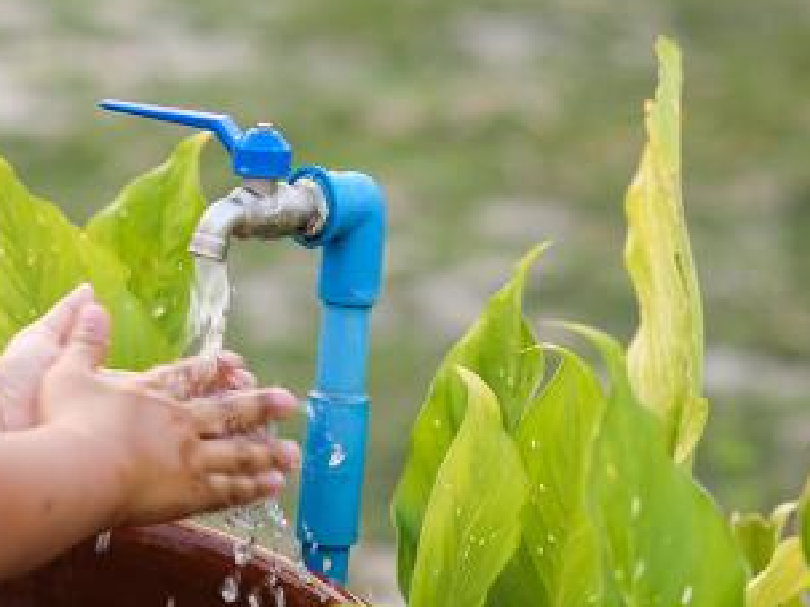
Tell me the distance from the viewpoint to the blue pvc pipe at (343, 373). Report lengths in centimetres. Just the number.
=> 187
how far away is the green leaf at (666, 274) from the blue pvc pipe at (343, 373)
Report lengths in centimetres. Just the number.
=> 18
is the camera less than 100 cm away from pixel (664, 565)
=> no
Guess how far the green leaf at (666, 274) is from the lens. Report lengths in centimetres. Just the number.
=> 187
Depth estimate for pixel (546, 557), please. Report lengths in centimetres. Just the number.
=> 181
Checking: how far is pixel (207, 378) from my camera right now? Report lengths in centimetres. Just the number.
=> 174
